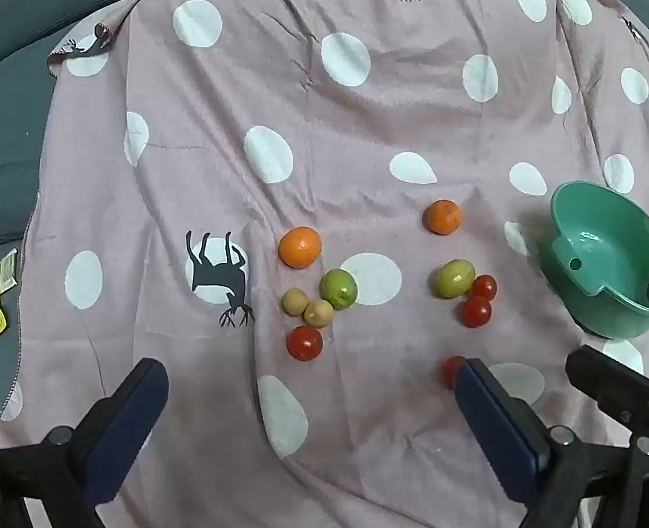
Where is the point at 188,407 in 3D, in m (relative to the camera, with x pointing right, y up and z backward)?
(-0.114, -0.121, -0.257)

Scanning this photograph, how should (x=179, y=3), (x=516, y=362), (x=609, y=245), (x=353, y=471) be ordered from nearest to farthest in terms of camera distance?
(x=353, y=471)
(x=516, y=362)
(x=179, y=3)
(x=609, y=245)

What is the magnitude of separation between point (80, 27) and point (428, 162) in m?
0.548

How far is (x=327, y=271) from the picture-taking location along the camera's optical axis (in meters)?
0.365

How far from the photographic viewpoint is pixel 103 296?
1.061 feet

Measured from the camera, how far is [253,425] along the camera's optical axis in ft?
0.812

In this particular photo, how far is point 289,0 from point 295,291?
0.338 m

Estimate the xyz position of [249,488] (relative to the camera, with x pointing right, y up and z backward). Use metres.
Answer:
(-0.054, -0.165, -0.210)

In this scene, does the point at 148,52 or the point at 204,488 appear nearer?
the point at 204,488

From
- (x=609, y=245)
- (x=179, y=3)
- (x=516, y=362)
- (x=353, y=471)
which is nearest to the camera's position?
(x=353, y=471)

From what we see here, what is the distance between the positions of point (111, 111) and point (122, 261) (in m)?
0.195

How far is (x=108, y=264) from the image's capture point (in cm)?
33.1

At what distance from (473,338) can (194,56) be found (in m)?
0.430

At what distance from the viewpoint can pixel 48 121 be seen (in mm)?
318

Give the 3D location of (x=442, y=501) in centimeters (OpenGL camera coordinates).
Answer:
(8.4, -16.7, -19.0)

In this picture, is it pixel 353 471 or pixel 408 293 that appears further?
pixel 408 293

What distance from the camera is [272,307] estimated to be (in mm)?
302

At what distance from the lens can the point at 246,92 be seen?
1.196ft

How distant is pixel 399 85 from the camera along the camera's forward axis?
38.8 centimetres

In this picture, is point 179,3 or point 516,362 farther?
point 179,3

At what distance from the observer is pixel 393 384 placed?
10.65 inches

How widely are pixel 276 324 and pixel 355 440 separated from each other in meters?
0.123

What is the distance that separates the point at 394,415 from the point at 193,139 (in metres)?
0.339
